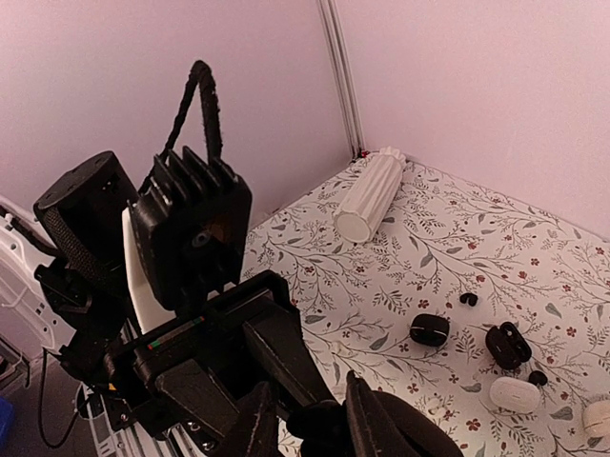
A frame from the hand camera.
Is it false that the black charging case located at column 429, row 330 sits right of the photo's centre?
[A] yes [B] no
B
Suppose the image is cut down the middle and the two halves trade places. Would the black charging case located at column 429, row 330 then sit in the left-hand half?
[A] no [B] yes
B
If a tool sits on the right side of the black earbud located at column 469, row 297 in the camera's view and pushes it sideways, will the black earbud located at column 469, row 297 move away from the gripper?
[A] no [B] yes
A
